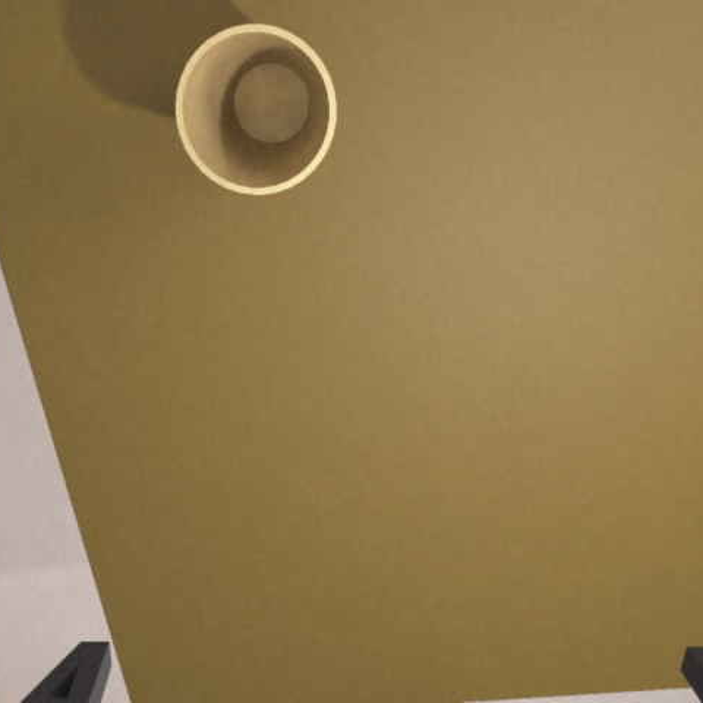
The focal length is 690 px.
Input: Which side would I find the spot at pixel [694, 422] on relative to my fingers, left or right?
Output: right
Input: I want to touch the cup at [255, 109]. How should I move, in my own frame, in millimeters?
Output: left by 38 millimetres; up by 80 millimetres; forward by 341 millimetres
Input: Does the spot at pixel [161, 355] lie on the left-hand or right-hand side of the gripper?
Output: left
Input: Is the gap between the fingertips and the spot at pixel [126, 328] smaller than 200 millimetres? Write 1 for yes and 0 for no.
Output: 0
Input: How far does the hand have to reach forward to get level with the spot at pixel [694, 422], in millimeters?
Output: 337 millimetres
